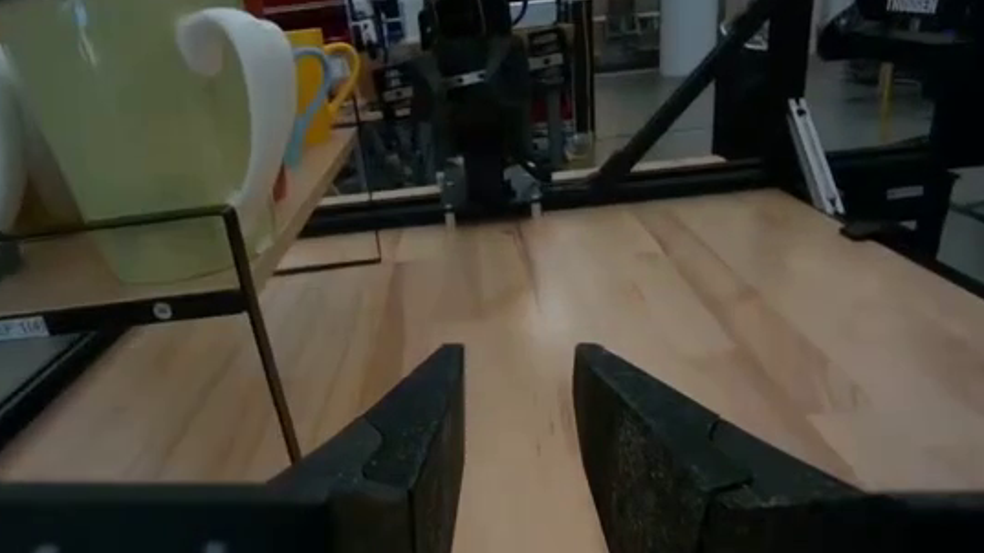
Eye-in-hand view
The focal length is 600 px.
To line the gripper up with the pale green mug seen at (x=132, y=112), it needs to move 14.4 centimetres left.
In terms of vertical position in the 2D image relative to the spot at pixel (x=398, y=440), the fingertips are further up.
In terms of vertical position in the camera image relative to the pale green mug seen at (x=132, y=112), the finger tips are further down.
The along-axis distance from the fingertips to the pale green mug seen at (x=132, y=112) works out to 14.0 centimetres.
